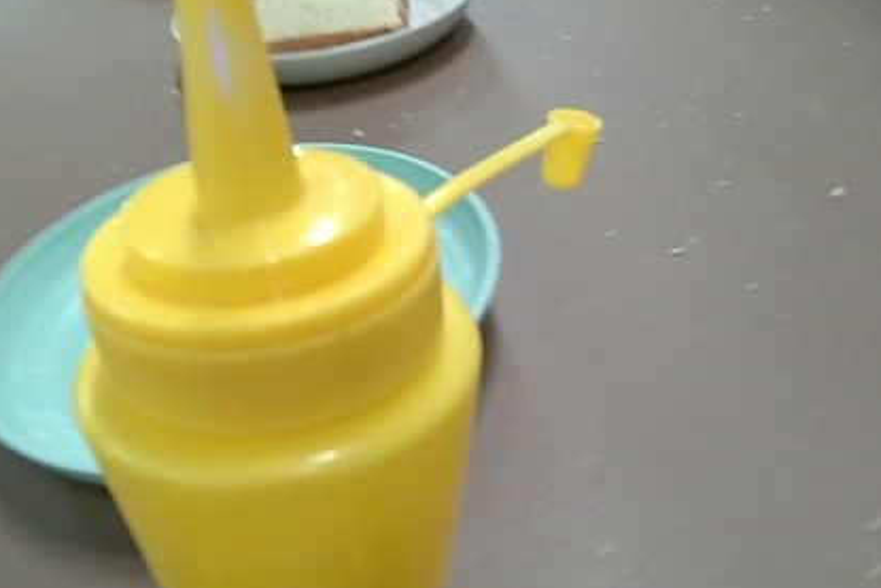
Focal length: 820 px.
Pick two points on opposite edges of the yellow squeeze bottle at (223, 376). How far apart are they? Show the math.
Physical span ~ 3.5 cm
Opposite edges: (86, 358), (471, 410)
Span in pixels = sqrt((471 - 86)**2 + (410 - 358)**2) = 388 px
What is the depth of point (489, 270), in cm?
29.1
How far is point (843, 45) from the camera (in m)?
0.44
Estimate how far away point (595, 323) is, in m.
0.30
